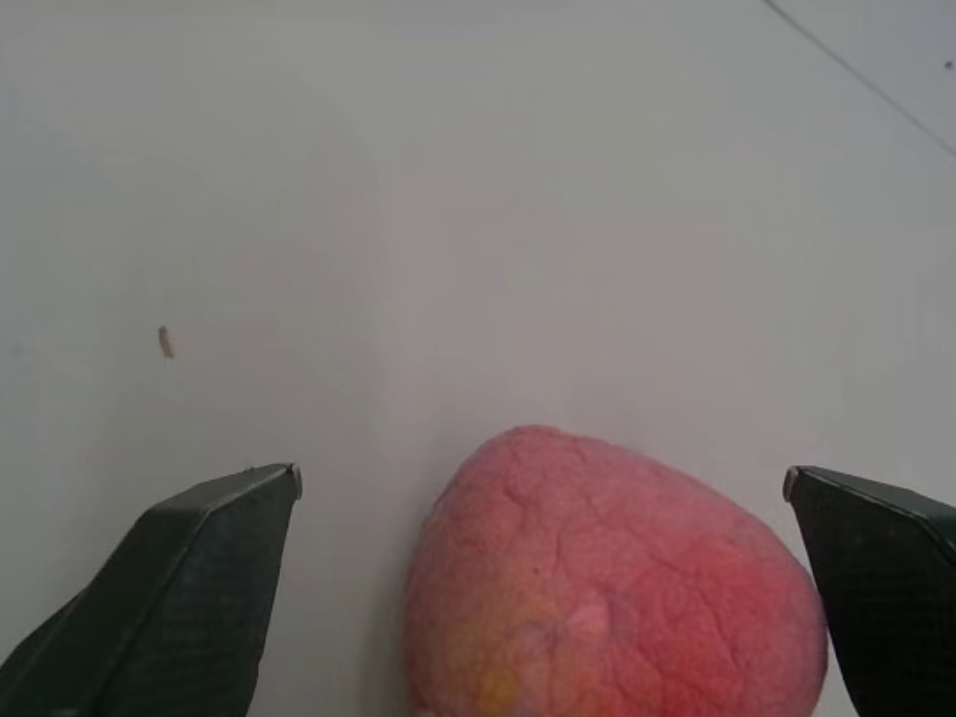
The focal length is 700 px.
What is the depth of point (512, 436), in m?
0.10
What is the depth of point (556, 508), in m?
0.09
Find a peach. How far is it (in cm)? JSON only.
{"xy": [615, 632], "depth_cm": 7.5}
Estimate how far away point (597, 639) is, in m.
0.07
